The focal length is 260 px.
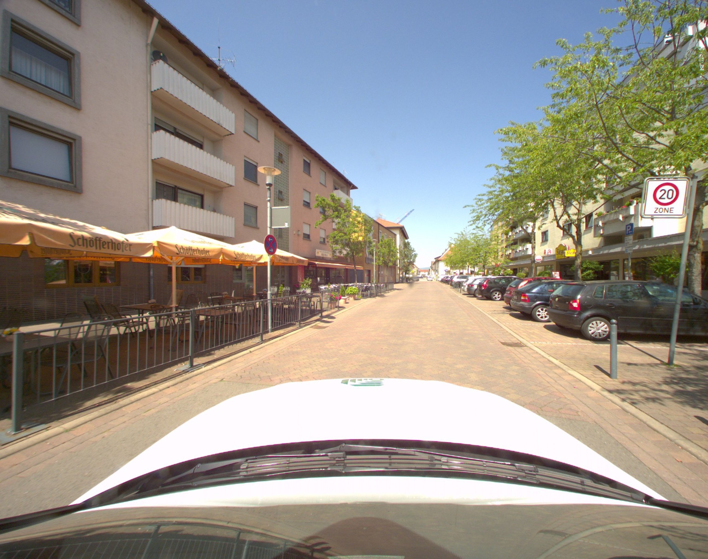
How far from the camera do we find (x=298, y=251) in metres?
21.8

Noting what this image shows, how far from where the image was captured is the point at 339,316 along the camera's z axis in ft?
35.4

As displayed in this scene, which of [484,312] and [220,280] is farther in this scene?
[220,280]

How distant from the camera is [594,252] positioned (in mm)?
17822

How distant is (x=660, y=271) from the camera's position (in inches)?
420

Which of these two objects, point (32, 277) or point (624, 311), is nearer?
point (624, 311)

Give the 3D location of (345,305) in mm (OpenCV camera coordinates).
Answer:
(-706, 1422, 14018)

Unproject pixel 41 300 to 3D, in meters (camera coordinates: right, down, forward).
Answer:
(-9.92, 0.70, 8.29)

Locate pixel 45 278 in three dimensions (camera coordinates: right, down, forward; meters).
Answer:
(-9.91, 0.01, 8.39)

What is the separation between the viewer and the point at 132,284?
10.6 metres

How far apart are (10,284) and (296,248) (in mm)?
14863

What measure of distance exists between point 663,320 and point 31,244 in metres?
11.5

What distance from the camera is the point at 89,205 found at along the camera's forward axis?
9398 millimetres

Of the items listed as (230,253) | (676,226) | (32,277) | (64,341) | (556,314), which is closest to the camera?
(64,341)

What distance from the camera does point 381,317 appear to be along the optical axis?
33.7 ft

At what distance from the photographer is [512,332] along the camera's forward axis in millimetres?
7569

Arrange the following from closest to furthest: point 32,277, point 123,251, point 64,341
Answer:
point 64,341
point 123,251
point 32,277

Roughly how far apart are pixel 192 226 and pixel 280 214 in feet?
23.8

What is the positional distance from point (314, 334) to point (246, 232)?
37.4 feet

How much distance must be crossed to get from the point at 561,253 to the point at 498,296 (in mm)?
10147

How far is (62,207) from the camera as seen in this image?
8763mm

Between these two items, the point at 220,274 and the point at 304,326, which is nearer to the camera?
the point at 304,326

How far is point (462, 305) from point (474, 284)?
19.7 feet
